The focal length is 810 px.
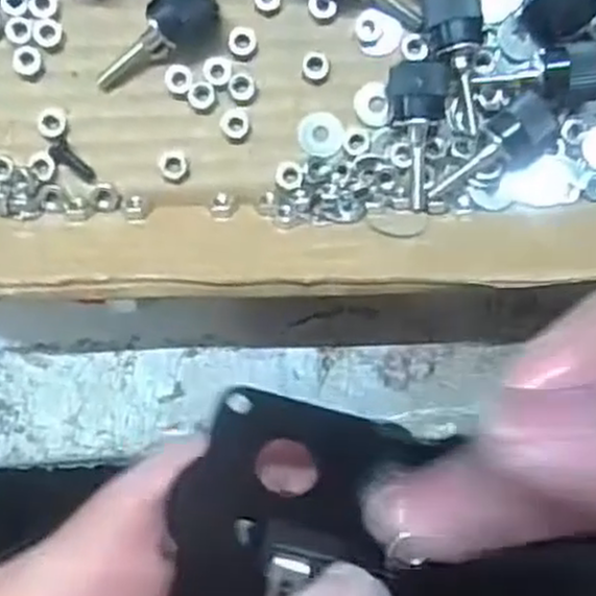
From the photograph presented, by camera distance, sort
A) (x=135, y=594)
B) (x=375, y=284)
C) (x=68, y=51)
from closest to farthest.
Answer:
(x=135, y=594) < (x=375, y=284) < (x=68, y=51)

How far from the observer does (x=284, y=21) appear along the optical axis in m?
0.21

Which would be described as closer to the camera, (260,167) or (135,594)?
(135,594)

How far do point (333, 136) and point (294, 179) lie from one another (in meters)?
0.01

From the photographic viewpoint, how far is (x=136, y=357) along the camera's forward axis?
0.21 meters

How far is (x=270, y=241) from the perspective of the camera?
0.20 meters

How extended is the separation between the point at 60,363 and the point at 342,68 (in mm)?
107

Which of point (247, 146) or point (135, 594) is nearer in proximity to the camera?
point (135, 594)

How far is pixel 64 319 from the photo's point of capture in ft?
0.70

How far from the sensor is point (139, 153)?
208 millimetres

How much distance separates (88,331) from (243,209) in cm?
5.2

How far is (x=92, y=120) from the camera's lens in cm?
20.8

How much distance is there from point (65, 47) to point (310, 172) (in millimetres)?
71

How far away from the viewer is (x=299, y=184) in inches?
8.18

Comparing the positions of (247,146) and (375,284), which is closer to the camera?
(375,284)

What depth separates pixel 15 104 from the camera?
0.674 feet

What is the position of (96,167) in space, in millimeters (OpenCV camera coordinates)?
(-52, -34, 208)

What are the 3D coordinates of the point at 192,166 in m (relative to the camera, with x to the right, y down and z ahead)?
(-0.027, -0.034, 0.208)

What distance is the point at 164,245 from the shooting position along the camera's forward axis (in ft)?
0.66

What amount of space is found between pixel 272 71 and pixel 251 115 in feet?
0.04

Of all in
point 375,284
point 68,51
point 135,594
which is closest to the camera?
point 135,594

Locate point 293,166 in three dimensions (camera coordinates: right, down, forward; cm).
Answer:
(-0.1, -3.4, 20.7)

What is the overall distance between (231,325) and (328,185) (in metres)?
0.04
